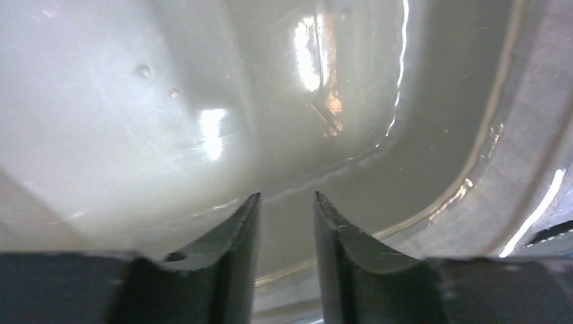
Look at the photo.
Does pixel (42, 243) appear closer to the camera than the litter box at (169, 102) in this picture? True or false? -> False
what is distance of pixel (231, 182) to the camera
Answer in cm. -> The depth is 21.6 centimeters.
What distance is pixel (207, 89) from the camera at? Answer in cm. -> The depth is 17.7 centimeters.
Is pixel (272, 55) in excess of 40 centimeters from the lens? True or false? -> False
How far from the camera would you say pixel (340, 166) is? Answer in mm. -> 233 millimeters or so.
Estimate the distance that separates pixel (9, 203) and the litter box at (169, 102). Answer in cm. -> They're about 12.3 centimeters apart.
